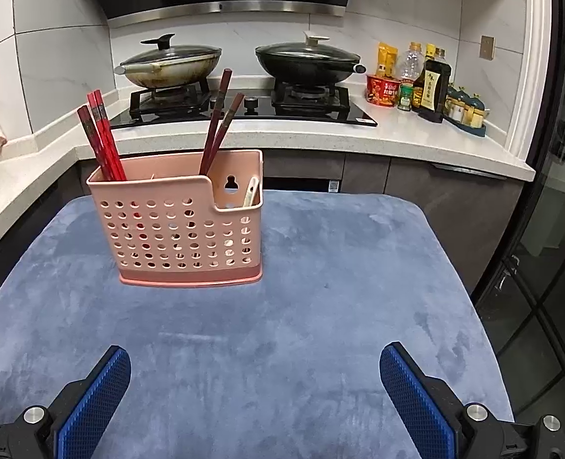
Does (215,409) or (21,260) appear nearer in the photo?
(215,409)

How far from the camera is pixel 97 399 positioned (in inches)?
2.85

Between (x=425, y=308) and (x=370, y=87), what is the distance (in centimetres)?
92.1

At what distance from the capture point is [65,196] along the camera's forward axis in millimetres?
624

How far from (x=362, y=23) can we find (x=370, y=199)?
35.19 inches

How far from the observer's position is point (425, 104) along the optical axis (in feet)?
3.078

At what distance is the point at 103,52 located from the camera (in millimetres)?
918

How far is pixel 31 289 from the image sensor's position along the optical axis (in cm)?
32.8

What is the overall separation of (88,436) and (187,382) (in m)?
0.217

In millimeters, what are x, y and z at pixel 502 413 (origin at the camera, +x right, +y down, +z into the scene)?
(246, 186, 227)

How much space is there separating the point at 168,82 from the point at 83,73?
1.236 feet

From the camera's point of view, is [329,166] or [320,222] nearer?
[320,222]

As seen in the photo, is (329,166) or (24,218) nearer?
(24,218)

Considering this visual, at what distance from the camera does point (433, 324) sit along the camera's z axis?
0.329 metres

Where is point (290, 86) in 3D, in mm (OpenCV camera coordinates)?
(31, -444, 888)

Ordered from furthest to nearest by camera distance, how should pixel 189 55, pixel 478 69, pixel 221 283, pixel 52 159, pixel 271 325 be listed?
pixel 478 69 → pixel 189 55 → pixel 52 159 → pixel 221 283 → pixel 271 325

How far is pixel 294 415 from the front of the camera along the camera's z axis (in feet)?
0.789

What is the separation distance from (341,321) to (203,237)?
0.177m

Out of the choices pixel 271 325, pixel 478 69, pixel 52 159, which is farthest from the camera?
pixel 478 69

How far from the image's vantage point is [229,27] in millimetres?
990

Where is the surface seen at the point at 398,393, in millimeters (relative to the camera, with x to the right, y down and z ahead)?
(42, 56, 92)

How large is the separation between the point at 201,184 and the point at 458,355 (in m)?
0.335

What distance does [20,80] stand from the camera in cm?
51.2
